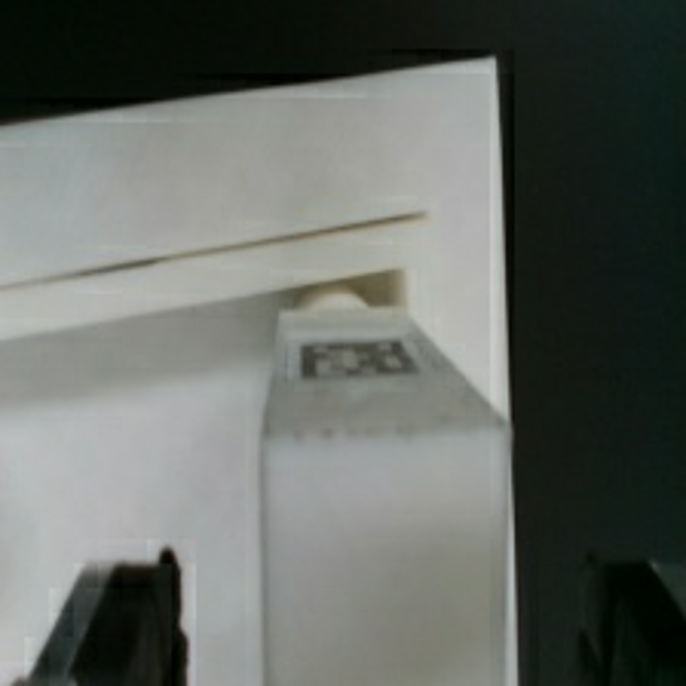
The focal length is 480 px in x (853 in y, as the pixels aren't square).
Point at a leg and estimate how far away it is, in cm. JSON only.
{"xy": [375, 460], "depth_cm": 6.0}
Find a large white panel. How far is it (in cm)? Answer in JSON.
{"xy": [139, 399], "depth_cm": 14.0}
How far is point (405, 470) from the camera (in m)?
0.061
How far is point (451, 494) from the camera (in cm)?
6.2
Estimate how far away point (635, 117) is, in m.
0.156
